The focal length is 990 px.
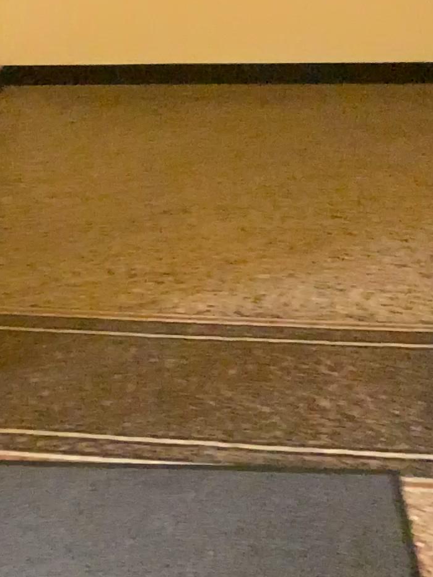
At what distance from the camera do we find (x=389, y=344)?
9.03 feet

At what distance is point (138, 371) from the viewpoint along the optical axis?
103 inches

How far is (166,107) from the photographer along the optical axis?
14.6ft

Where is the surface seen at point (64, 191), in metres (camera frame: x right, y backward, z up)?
(-0.56, -3.67, 0.36)

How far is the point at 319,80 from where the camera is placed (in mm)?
4689

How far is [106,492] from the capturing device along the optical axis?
2168 mm

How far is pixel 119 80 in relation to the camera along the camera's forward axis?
473cm

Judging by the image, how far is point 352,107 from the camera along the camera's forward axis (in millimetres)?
4415

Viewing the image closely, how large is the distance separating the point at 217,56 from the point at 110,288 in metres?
1.97

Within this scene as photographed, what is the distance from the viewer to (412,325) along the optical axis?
9.31ft

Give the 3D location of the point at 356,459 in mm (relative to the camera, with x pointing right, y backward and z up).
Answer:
(323, -2286, -397)

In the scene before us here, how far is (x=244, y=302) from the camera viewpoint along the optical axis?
9.66 feet

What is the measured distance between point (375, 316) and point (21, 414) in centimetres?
107

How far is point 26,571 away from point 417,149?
260 cm

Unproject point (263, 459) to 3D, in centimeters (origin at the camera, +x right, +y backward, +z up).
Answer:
(11, -228, -40)
